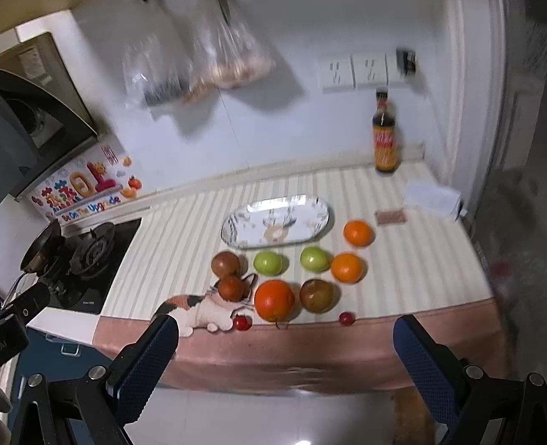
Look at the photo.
Operator: Q: distance between point (212, 399) and point (394, 221) in m?
Robot: 1.169
Operator: At what distance from the camera does point (411, 67) appear in m?
Robot: 0.516
Operator: Is point (394, 221) less than 0.5 m away from where the picture was taken?
Robot: No
